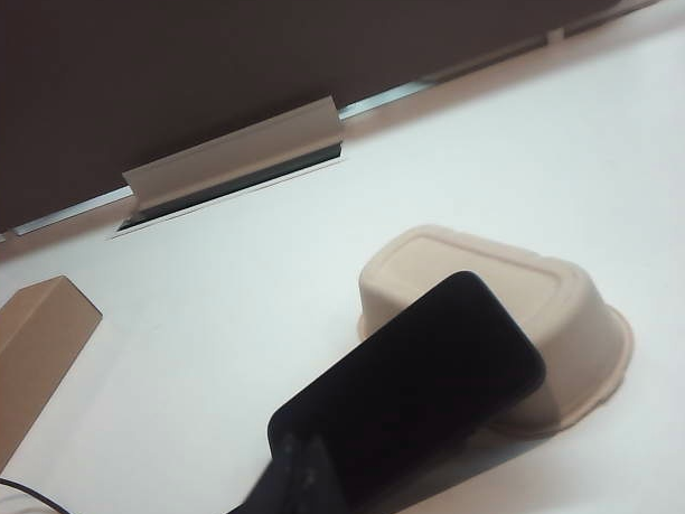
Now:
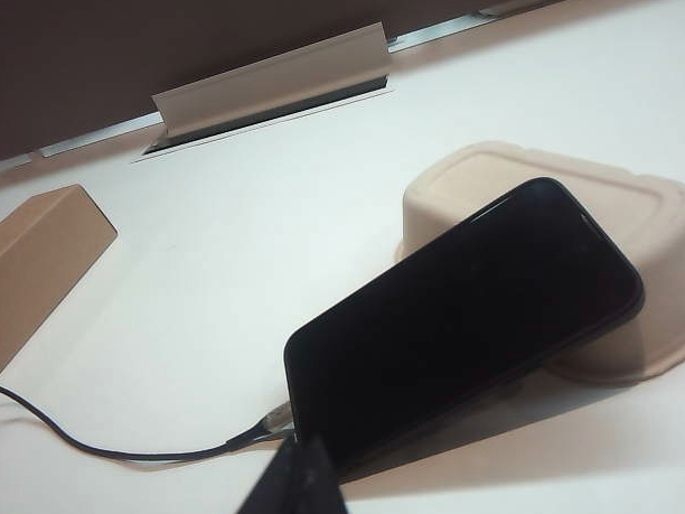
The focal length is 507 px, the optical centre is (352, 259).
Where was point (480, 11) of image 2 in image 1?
[420, 79]
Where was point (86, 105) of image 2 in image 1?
[58, 186]
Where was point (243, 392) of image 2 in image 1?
[235, 467]
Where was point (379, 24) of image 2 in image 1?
[330, 97]
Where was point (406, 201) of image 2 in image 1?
[362, 284]
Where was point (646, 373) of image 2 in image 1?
[562, 424]
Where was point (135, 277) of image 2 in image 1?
[124, 360]
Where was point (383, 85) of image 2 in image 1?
[337, 154]
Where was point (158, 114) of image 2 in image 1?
[128, 188]
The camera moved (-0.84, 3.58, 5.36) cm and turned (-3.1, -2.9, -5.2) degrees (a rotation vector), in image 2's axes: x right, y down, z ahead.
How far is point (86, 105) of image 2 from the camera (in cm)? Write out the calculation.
In image 1: (58, 186)
Lens distortion: small
With the camera's turn undone = (58, 186) rotated by (3.1, 2.9, 5.2) degrees = (97, 135)
Parallax in y = 135 - 105 = 30 px
Pixels from centre = 135 - 259 = -124 px
Depth = (focal length * move down - pixels from centre * move ahead) / parallax = (507 * 3.58 - (-124) * 5.36) / 30 = (1815.06 - (-664.64)) / 30 = 2479.7 / 30 = 82.7 cm
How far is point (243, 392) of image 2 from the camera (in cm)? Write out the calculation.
In image 1: (235, 467)
Lens distortion: small
With the camera's turn undone = (235, 467) rotated by (3.1, 2.9, 5.2) degrees = (247, 424)
Parallax in y = 424 - 392 = 32 px
Pixels from centre = 424 - 259 = 165 px
Depth = (focal length * move down - pixels from centre * move ahead) / parallax = (507 * 3.58 - 165 * 5.36) / 32 = (1815.06 - 884.4) / 32 = 930.66 / 32 = 29.1 cm
